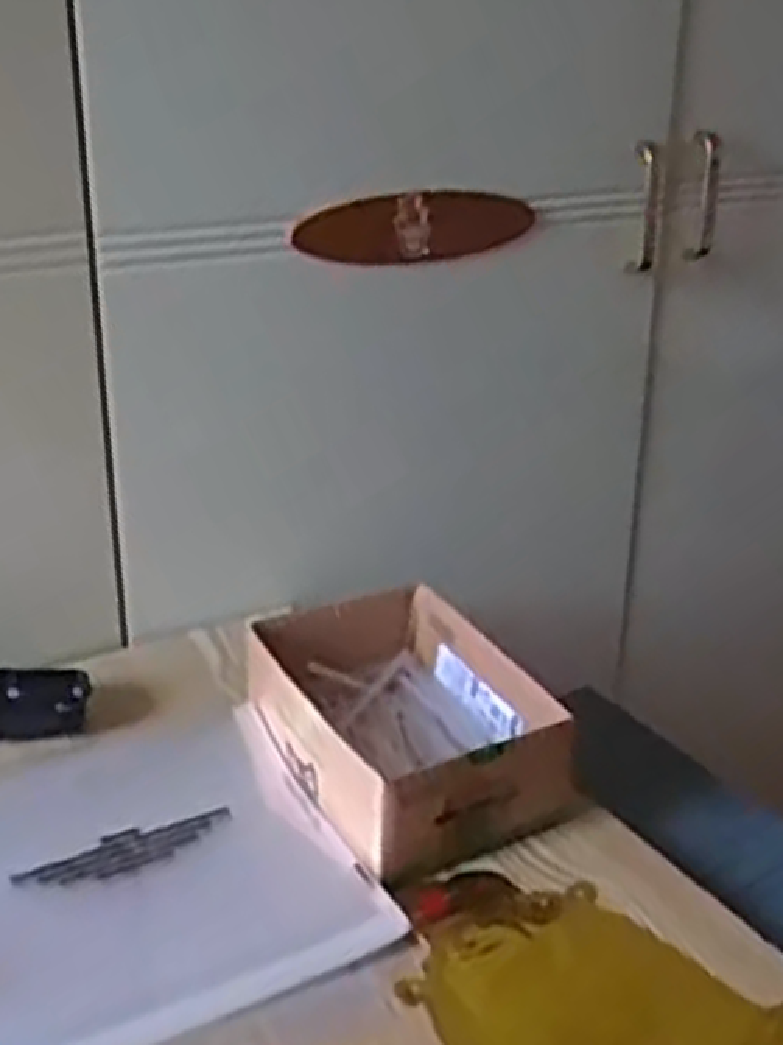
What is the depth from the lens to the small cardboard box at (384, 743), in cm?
72.2
